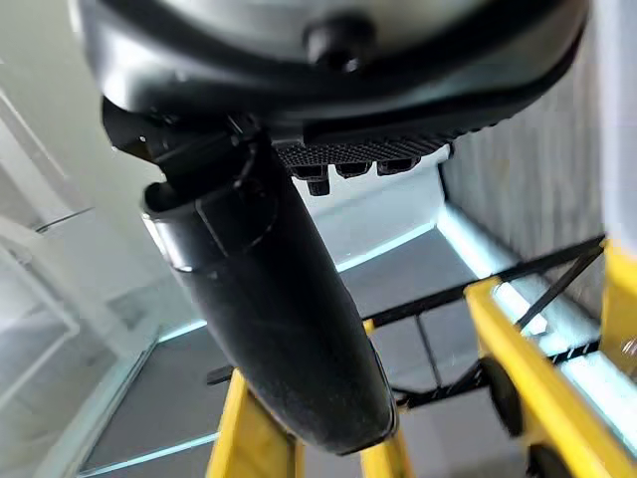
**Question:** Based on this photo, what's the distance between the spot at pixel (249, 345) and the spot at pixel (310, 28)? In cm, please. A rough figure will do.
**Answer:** Straight line: 6 cm.

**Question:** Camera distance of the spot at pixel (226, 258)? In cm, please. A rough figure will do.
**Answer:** About 6 cm from the camera.

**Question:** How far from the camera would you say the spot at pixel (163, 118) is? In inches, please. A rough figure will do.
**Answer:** Looks like 2 in.

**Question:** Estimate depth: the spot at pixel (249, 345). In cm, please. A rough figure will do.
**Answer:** I'd estimate 7 cm.

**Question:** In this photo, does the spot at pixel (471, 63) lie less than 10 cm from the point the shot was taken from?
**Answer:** yes

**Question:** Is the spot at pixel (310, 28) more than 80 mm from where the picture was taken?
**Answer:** no

